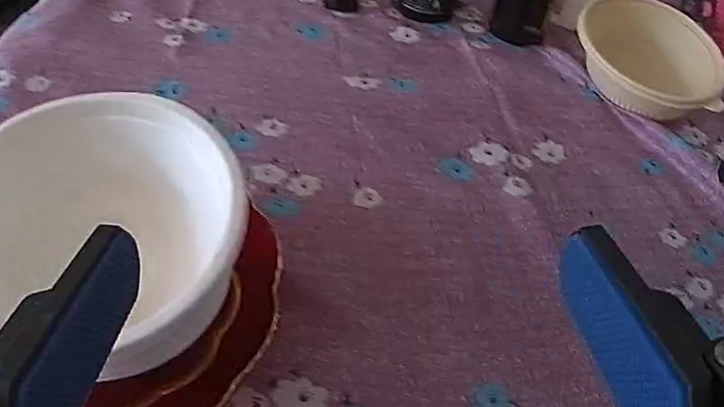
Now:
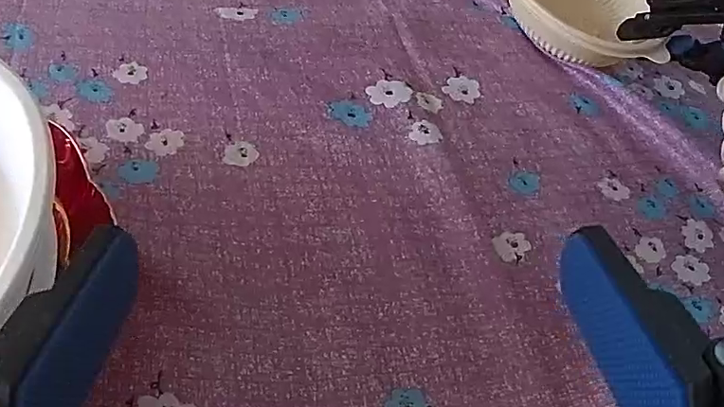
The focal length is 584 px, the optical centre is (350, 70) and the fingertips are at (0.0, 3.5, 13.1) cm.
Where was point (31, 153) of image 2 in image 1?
[229, 188]
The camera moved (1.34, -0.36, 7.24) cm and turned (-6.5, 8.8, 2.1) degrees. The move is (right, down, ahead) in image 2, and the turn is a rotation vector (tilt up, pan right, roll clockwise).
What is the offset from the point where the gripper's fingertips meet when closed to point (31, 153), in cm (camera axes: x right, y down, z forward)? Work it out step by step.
Same point in image 1: (229, 188)
Lens distortion: too large to triangulate
Depth by eye: about 16.1 cm
Right of the camera: about -9.9 cm
Down from the camera: about 2.6 cm
From the fingertips = (right, down, depth) - fingertips = (-9.9, 2.6, 16.1) - (0.0, 3.5, 13.1) = (-9.9, -0.9, 3.0) cm
Between the fingers? no
